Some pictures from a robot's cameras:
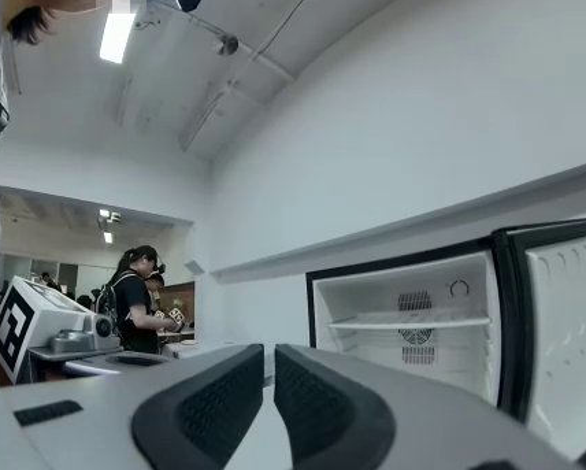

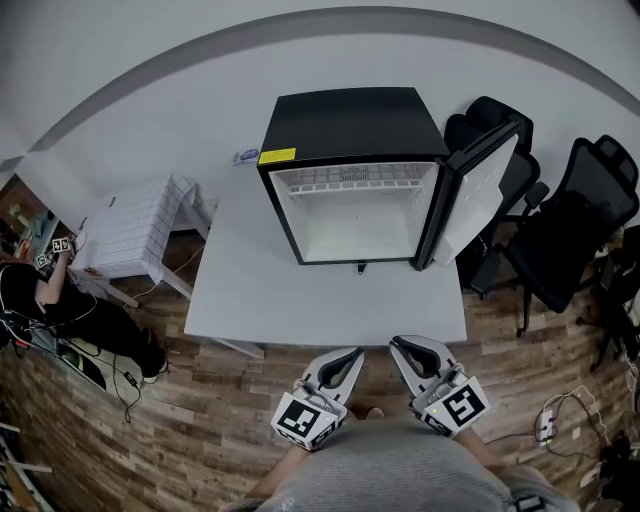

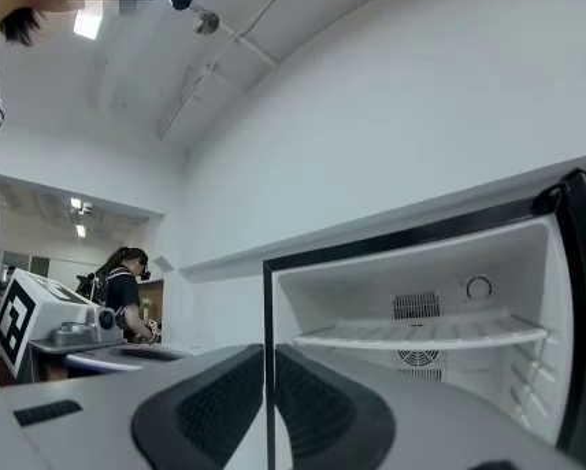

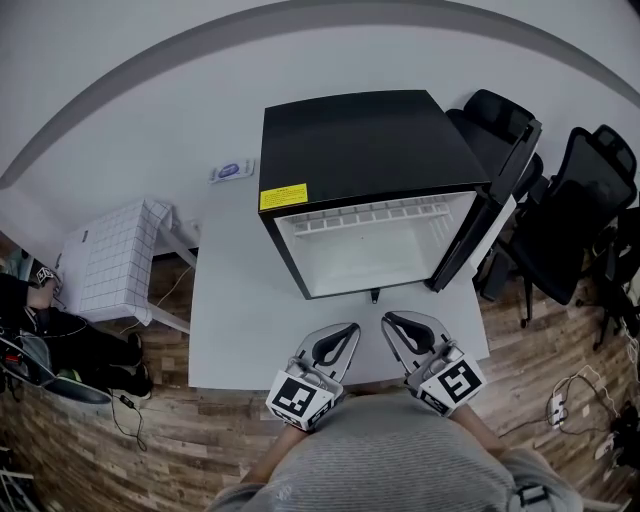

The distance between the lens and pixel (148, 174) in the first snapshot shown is 2.56 m.
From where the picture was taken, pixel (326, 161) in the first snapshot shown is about 1.45 m away.
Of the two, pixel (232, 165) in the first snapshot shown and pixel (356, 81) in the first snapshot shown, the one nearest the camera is pixel (356, 81) in the first snapshot shown.
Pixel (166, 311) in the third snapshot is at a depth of 2.31 m.
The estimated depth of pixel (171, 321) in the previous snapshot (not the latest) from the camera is 2.19 m.
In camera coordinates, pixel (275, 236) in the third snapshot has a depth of 1.33 m.
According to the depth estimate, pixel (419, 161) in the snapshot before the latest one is 0.82 m from the camera.
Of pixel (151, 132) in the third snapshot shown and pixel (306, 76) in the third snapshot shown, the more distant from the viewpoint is pixel (151, 132) in the third snapshot shown.
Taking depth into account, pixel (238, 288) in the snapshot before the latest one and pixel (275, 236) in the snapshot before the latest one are 0.62 m apart.
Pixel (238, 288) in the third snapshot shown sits 1.62 m from the camera.
